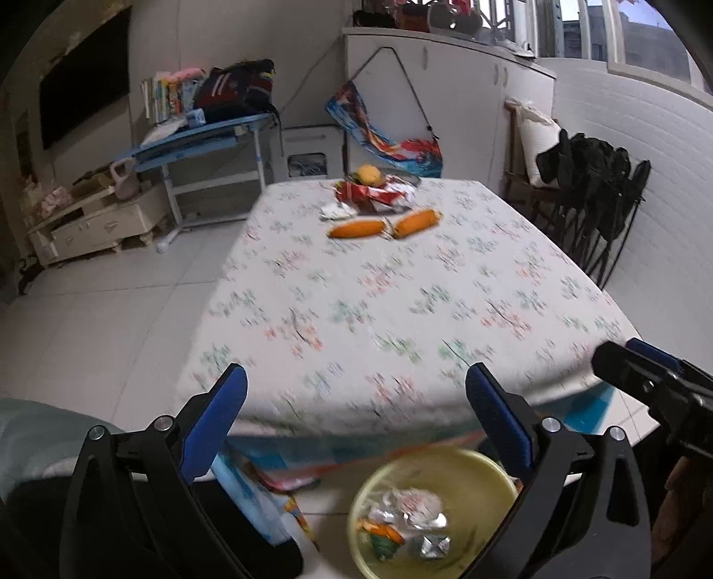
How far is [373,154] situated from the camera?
1175mm

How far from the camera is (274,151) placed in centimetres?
116.2

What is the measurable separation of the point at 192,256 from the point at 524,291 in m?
1.323

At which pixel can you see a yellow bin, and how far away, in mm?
[428,511], 340 mm

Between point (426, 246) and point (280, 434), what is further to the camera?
point (426, 246)

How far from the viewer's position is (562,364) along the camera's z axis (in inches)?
7.66

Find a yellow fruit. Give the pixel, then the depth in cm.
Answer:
[369,174], 50.9 cm

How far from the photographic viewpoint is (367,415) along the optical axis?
186 mm

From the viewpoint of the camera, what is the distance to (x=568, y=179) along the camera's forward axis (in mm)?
814

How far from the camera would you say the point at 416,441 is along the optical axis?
0.263m

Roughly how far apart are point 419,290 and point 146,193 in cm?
155.6

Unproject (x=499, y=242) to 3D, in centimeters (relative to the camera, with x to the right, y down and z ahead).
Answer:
(21.1, -6.8, 35.7)

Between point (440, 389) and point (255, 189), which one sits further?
point (255, 189)

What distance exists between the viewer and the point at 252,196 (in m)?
1.459

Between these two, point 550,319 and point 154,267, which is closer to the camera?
point 550,319

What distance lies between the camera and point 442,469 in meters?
0.331

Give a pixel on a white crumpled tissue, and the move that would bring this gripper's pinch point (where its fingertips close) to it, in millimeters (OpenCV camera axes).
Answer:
[337, 212], offset (-26, -151, 277)

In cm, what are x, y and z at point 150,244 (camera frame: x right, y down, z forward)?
(-117.6, -25.4, 124.9)

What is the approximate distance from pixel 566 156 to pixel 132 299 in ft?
6.367

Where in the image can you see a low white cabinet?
(98, 222)

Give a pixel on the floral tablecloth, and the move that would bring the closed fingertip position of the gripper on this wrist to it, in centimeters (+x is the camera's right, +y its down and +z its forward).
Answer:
[401,289], offset (4.8, -3.4, 14.8)

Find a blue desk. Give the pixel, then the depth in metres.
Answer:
(200,142), 0.904 metres

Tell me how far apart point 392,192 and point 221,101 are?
920 mm
